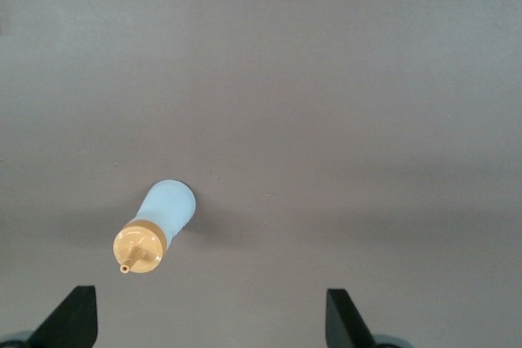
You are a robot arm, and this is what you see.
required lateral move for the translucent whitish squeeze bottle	left
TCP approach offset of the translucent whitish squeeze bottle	233 mm
